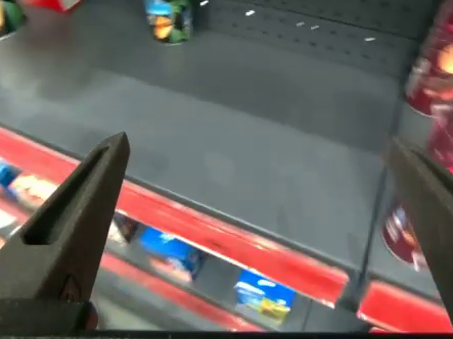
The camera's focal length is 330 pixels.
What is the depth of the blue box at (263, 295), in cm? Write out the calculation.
True size ≈ 9.3 cm
Opposite edges: (235, 284), (291, 307)
Size in pixels = sqrt((291 - 235)^2 + (307 - 284)^2) = 61 px
Depth = focal length * true size / size in pixels = 330 * 9.3 / 61 = 50.3 cm
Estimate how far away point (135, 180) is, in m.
0.359
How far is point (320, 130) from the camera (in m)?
0.386
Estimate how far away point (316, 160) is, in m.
0.361
